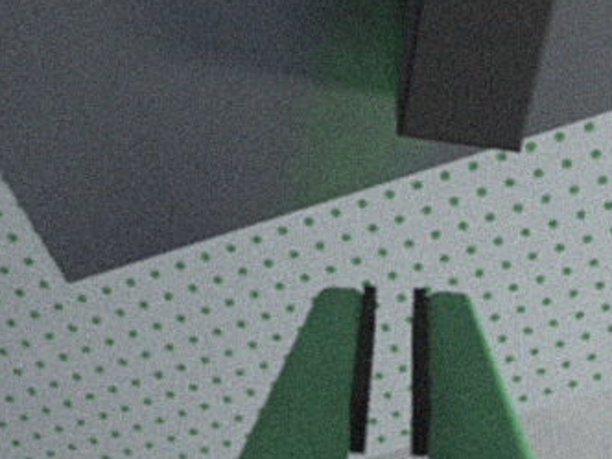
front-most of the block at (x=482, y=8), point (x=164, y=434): the block at (x=482, y=8)
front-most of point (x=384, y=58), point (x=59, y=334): point (x=384, y=58)
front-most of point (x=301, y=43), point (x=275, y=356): point (x=301, y=43)
